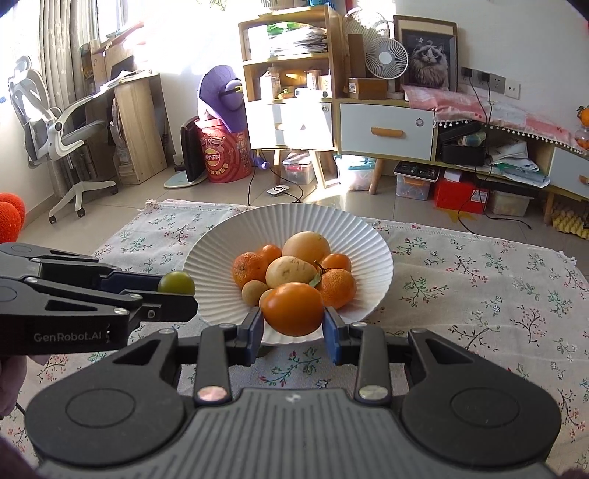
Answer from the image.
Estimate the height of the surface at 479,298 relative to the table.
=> 0.0 centimetres
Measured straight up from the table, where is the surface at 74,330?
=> 13.5 centimetres
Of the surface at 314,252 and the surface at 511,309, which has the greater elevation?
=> the surface at 314,252
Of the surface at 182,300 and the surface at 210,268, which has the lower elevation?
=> the surface at 210,268
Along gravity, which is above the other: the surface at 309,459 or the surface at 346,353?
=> the surface at 309,459
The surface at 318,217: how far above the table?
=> 2.9 centimetres
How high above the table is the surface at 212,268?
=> 2.4 centimetres
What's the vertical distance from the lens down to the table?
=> 20.2 centimetres
